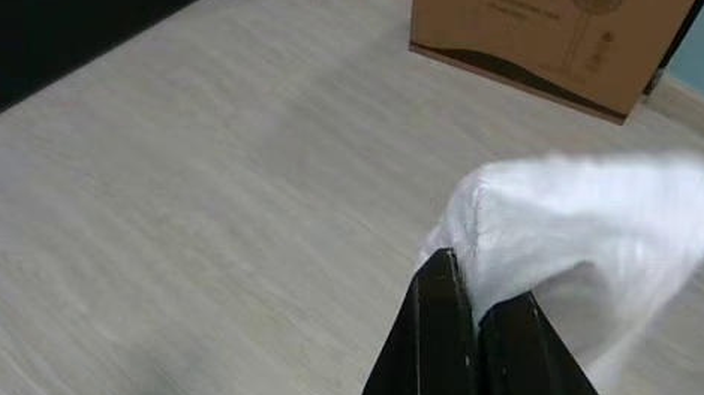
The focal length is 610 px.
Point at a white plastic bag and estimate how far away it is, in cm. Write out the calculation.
Location: (604, 235)
Opposite edges: (476, 170), (676, 291)
Size in the image = sqrt((676 - 476)**2 + (291 - 170)**2) = 234 px
Physical size ~ 4.0 cm
Depth = focal length * physical size / size in the image = 610 * 4.0 / 234 = 10.4 cm
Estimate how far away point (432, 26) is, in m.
1.052
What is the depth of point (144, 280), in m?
0.843
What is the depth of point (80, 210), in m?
0.897
